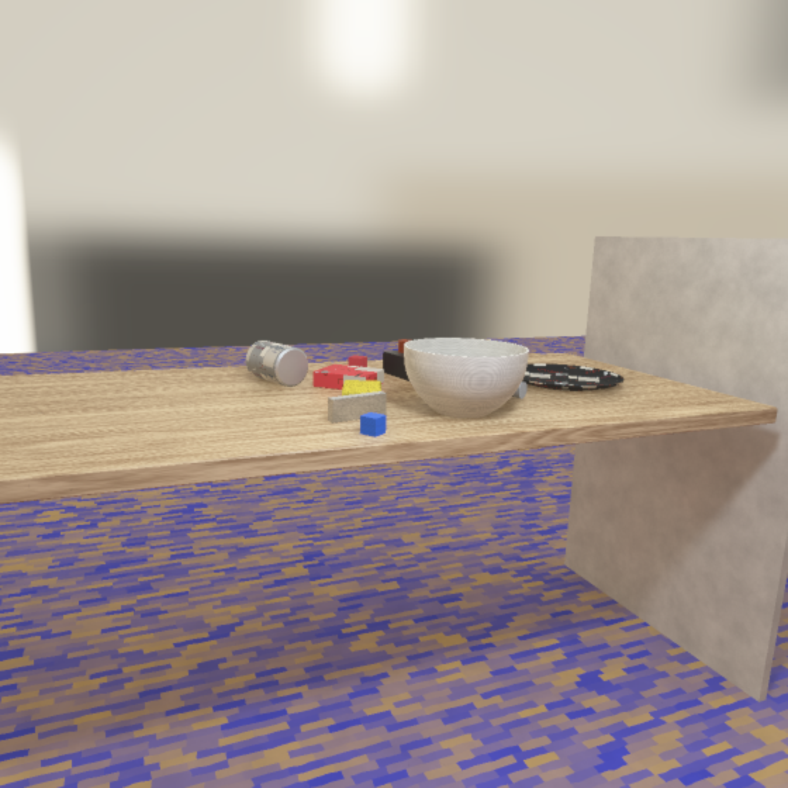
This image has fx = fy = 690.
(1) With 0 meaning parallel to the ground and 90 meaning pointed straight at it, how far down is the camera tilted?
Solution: Roughly 13 degrees.
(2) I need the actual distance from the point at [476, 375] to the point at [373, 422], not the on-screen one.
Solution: Roughly 17.4cm.
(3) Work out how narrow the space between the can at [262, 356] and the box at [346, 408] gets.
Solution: Roughly 23.7cm.
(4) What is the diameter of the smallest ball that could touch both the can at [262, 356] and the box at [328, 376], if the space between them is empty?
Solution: Roughly 1.5cm.
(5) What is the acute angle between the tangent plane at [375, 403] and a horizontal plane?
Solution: Roughly 89 degrees.
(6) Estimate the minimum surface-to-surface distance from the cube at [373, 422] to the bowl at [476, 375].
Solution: Roughly 10.3cm.
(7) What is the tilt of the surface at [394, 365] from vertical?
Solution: Roughly 0 degrees.
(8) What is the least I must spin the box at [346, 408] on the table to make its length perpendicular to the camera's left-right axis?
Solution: Roughly 54 degrees.
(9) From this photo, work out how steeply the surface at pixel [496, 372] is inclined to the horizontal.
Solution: Roughly 83 degrees.
